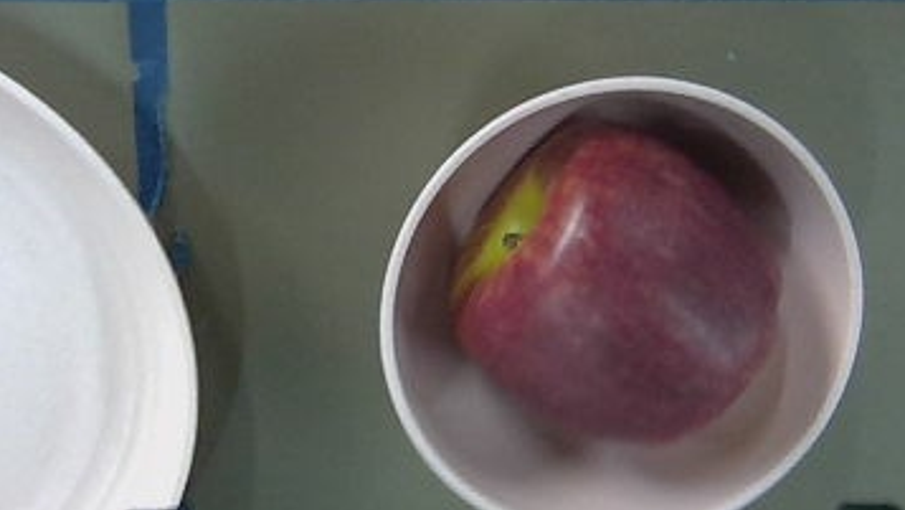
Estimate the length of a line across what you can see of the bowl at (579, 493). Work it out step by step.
Actual size ≈ 11.8 cm
Edges: (381, 310), (860, 310)
Size in the image = 860 - 381 = 479 px
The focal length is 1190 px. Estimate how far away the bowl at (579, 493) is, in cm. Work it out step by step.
Distance = focal length × actual size / size in the image = 1190 × 11.8 / 479 = 29.3 cm
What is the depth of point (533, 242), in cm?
27.6
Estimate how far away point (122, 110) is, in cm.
31.9
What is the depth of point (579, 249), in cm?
27.0
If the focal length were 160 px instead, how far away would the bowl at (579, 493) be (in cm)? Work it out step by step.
Distance = focal length × actual size / size in the image = 160 × 11.8 / 479 = 3.9 cm
